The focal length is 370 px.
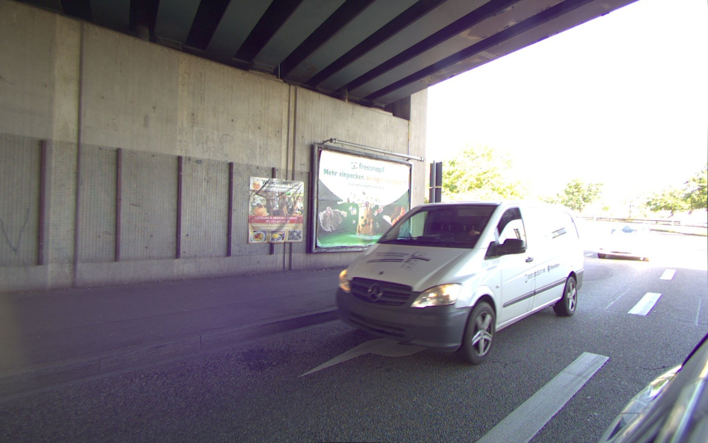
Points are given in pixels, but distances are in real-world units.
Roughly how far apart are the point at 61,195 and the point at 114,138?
127cm

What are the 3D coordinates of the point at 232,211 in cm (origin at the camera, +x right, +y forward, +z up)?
(-258, 809, 13)

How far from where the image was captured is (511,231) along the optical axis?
5.34 meters

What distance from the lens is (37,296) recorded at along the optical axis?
18.3 ft

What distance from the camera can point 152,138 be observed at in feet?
23.3

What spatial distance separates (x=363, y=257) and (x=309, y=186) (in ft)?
15.5

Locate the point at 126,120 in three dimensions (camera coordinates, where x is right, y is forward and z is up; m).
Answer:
(-4.14, 6.81, 1.73)

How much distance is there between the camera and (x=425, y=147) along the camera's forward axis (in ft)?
40.7

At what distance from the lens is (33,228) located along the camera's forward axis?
596 centimetres

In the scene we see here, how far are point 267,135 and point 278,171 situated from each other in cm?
83

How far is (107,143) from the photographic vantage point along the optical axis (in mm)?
6599

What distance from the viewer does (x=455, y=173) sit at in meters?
61.0

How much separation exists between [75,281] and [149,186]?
6.58 feet

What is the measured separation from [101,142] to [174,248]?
2252mm

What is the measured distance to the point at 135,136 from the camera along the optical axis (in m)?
6.89

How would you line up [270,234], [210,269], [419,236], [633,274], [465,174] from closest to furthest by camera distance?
[419,236]
[210,269]
[270,234]
[633,274]
[465,174]

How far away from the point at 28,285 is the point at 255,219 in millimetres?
4071

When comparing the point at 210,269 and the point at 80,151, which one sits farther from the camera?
the point at 210,269

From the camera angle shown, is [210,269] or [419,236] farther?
[210,269]

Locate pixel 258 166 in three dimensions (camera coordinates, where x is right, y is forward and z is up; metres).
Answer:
(-2.13, 8.55, 1.15)

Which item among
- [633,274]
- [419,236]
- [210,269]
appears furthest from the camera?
[633,274]

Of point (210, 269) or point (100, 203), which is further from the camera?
point (210, 269)

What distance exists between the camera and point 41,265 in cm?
602
